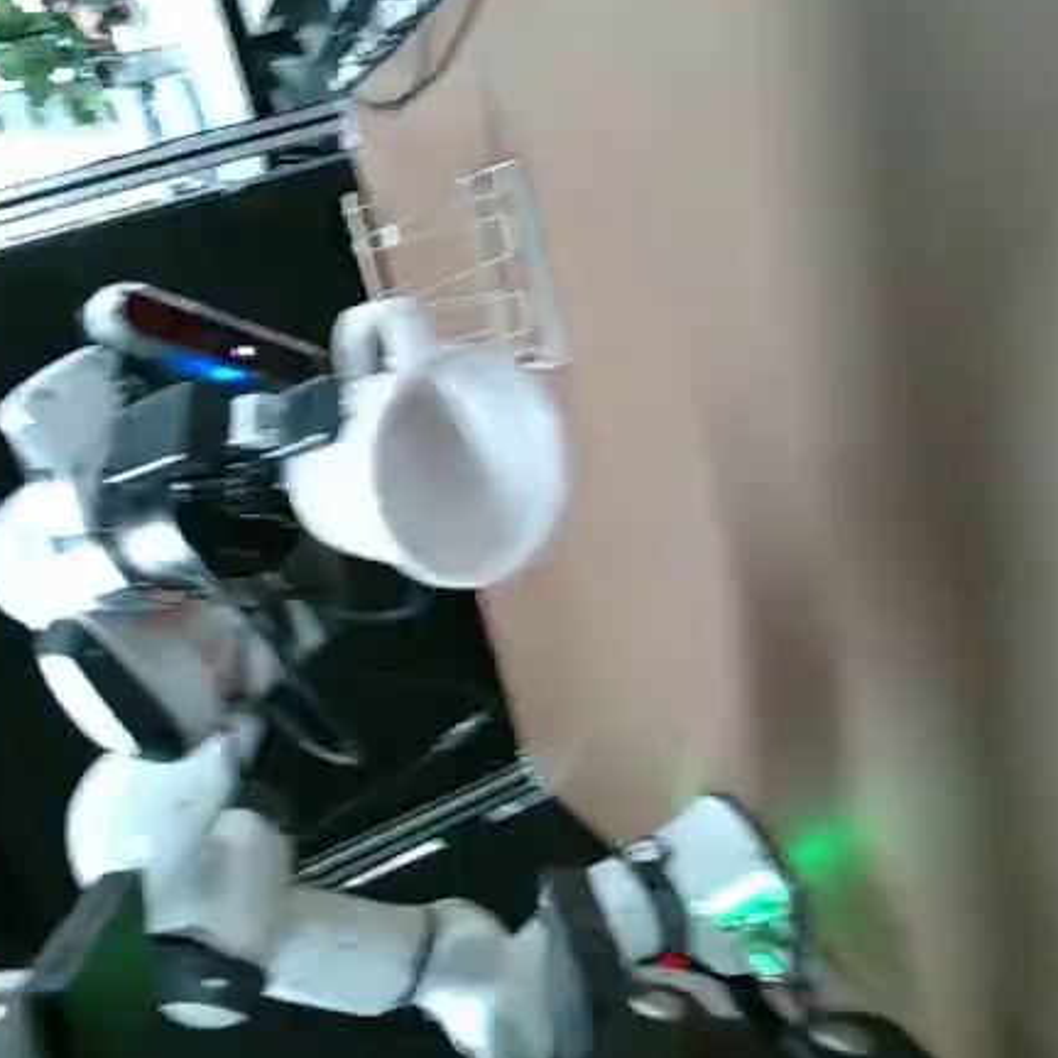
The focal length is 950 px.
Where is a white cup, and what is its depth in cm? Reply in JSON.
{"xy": [437, 486], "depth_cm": 35.0}
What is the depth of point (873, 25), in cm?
57.6
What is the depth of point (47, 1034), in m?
0.110
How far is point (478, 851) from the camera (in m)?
1.603
